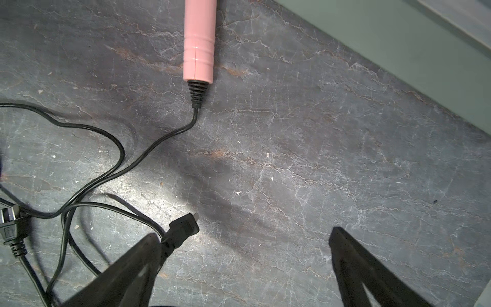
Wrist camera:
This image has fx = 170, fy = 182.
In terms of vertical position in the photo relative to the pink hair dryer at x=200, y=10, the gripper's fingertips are further down.
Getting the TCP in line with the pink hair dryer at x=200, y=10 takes 4.5cm to the left and 12.9cm up.
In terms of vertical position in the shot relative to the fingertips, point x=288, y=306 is further down.
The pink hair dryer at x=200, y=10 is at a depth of 18.0cm.
